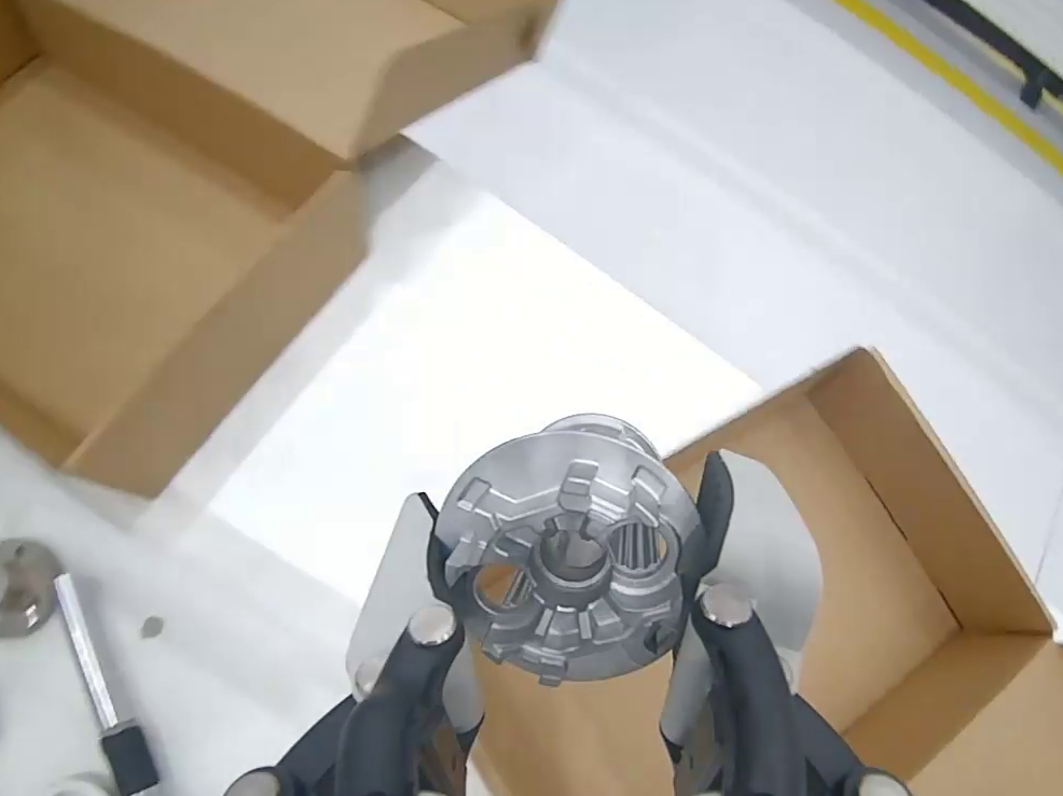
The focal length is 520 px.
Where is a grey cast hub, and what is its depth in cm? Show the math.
Location: (568, 531)
Edge pixels: (525, 437), (623, 674)
Apparent size = √((623 - 525)² + (674 - 437)²) = 256 px
Physical size ≈ 5.4 cm
Distance from the camera = focal length × physical size / apparent size = 520 × 5.4 / 256 = 11.0 cm
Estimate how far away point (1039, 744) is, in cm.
26.3
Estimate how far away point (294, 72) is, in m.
0.306
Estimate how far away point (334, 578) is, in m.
0.291
